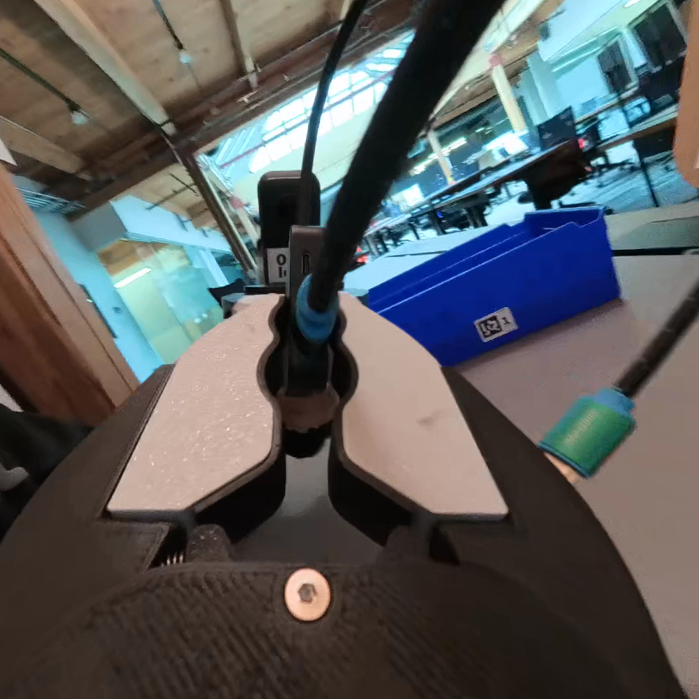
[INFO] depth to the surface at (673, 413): 284 mm.
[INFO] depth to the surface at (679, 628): 182 mm.
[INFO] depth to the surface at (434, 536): 67 mm.
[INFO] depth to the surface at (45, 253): 816 mm.
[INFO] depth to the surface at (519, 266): 448 mm.
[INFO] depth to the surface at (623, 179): 4585 mm.
